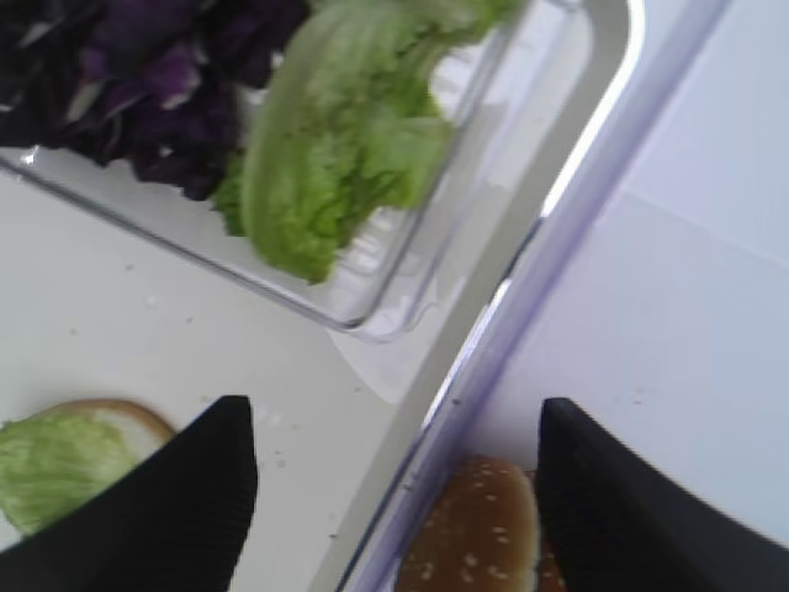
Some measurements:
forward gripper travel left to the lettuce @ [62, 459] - 0.109m
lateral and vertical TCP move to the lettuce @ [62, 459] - 0.139m left, 0.089m down
